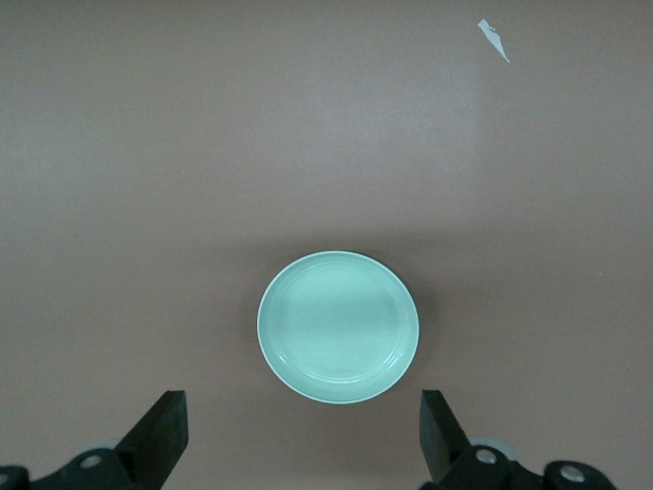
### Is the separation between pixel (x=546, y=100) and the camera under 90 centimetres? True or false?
true

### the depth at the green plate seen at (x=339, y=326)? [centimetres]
I'd estimate 50 centimetres.

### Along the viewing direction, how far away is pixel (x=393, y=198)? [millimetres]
That's 471 millimetres.

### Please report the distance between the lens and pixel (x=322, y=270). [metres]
It's about 0.49 metres away.

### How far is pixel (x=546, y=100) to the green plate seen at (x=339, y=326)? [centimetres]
roughly 35 centimetres

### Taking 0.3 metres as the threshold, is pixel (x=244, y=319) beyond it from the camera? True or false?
true

